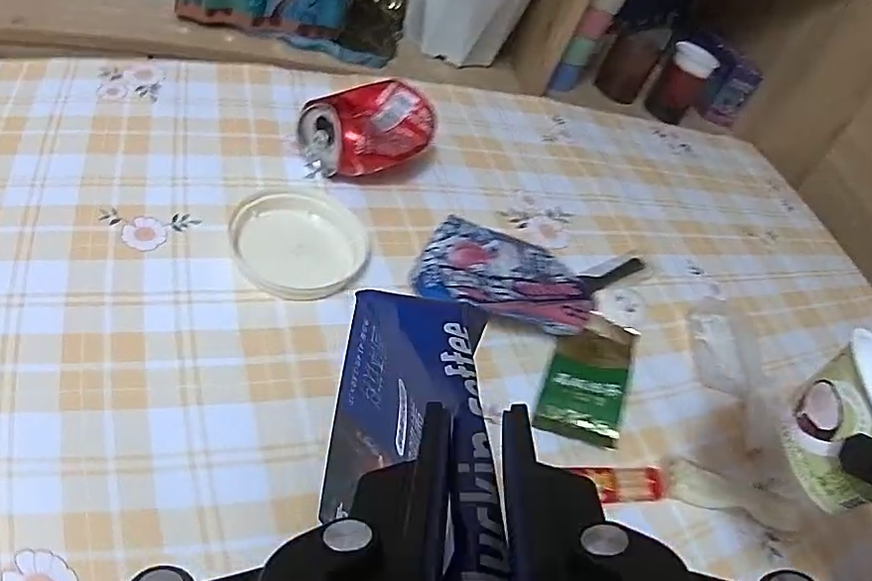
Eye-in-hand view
Prompt: Along the viewing direction, how far away is the crushed red can @ column 368, row 129?
(a) 10 inches
(b) 18 inches
(c) 31 inches
Response: (b) 18 inches

Prompt: What's the crushed red can @ column 368, row 129's width?
(a) 4 inches
(b) 9 inches
(c) 20 inches
Response: (a) 4 inches

